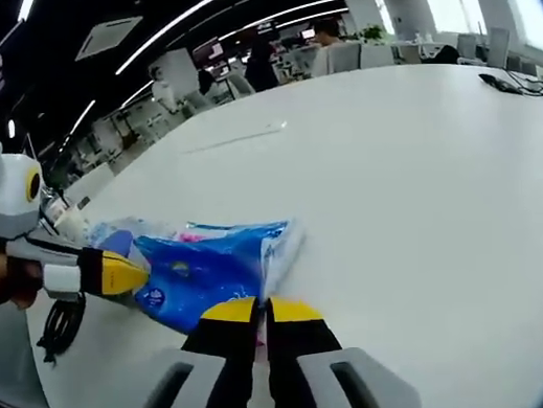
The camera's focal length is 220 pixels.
**Question:** How far does the spot at pixel 120,105 lie from the point of view of this shot?
1) 696 centimeters 2) 401 centimeters
**Answer:** 2

**Question:** Is it the spot at pixel 83,221 or the spot at pixel 185,42 that's farther from the camera?
1) the spot at pixel 185,42 2) the spot at pixel 83,221
**Answer:** 1

**Question:** Along the viewing direction, how far away is the spot at pixel 126,319?
1) 7 centimeters 2) 3 centimeters 3) 16 centimeters 4) 2 centimeters
**Answer:** 3

**Question:** The spot at pixel 120,105 and the spot at pixel 208,55: distance?
1) 538 centimeters 2) 150 centimeters 3) 285 centimeters
**Answer:** 3

**Question:** Given the spot at pixel 311,14 and the spot at pixel 208,55, return the one closer to the camera.
1) the spot at pixel 208,55 2) the spot at pixel 311,14
**Answer:** 1

**Question:** Where along the depth axis is the spot at pixel 307,176, counting from the camera?
1) 42 centimeters 2) 9 centimeters 3) 25 centimeters 4) 15 centimeters
**Answer:** 3

**Question:** How far does the spot at pixel 307,176 sit from the spot at pixel 83,221?
1) 83 centimeters 2) 40 centimeters
**Answer:** 2

